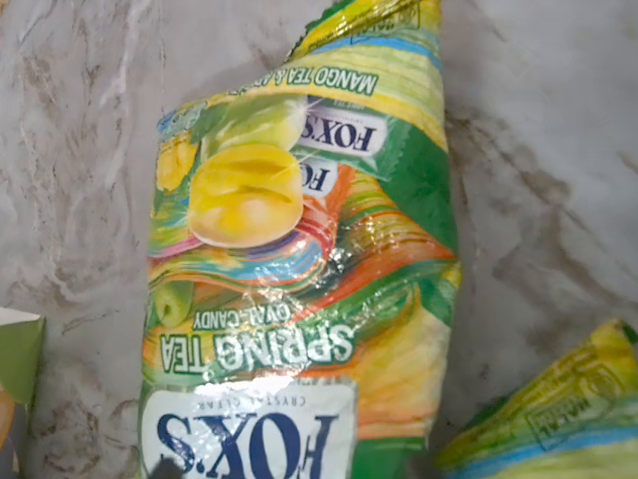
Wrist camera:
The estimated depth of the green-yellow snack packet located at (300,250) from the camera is 14.8cm.
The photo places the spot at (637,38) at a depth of 13.1cm.
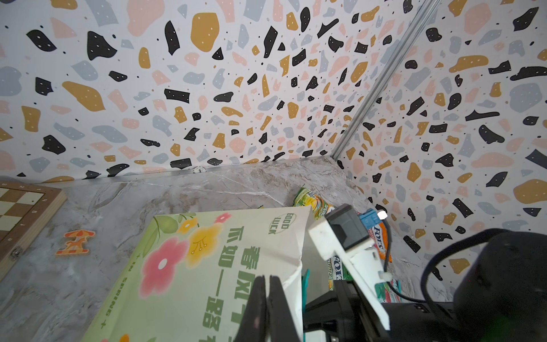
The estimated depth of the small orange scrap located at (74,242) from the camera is 35.5cm.
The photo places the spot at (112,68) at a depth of 35.4cm.
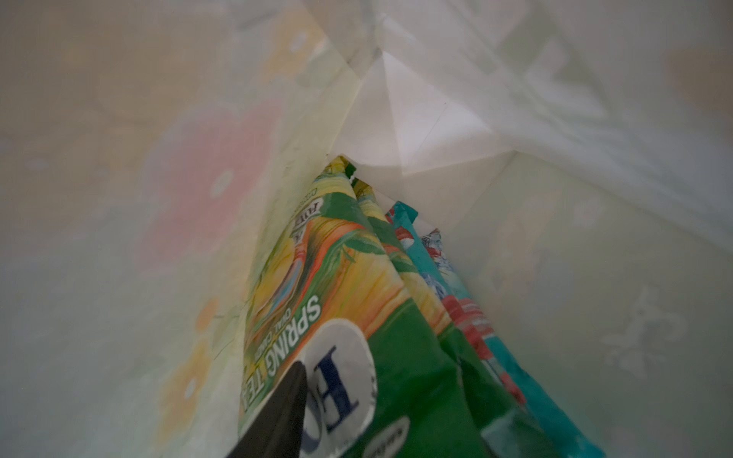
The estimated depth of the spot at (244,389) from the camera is 12.1cm.
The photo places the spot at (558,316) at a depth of 14.5cm.
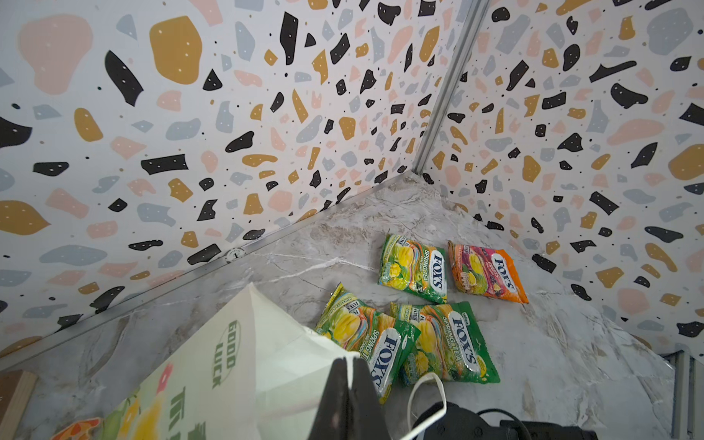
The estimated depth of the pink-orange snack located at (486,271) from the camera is 55.4cm.
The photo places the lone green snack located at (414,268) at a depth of 52.8cm.
